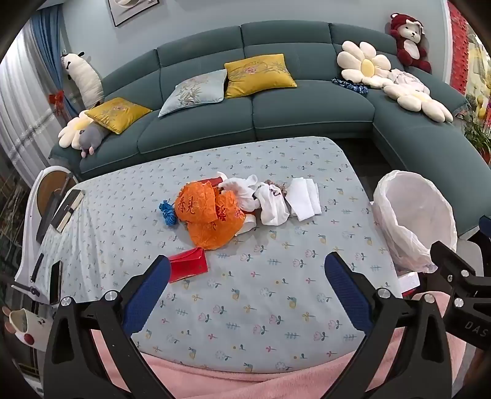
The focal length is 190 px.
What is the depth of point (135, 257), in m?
0.373
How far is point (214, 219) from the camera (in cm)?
33.5
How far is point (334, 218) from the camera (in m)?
0.357
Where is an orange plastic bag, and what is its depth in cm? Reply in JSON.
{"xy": [195, 203], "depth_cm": 34.5}
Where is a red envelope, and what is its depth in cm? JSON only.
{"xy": [188, 263], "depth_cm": 33.0}
